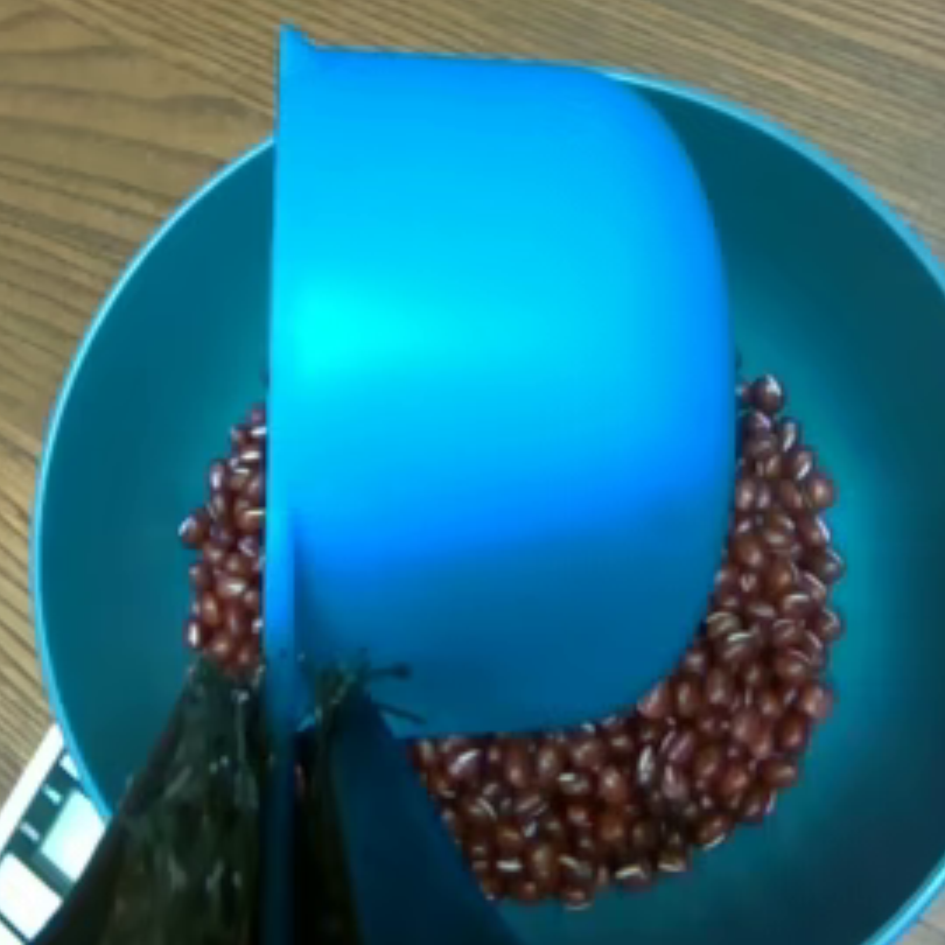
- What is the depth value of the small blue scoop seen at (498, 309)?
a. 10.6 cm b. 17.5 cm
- a. 10.6 cm
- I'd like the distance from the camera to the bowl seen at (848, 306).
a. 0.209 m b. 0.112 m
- a. 0.209 m
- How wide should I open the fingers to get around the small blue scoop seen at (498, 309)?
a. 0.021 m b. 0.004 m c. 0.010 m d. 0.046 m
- d. 0.046 m
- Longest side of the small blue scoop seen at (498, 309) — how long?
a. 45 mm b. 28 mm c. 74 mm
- c. 74 mm
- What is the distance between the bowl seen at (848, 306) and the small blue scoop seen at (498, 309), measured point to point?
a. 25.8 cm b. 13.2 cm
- b. 13.2 cm
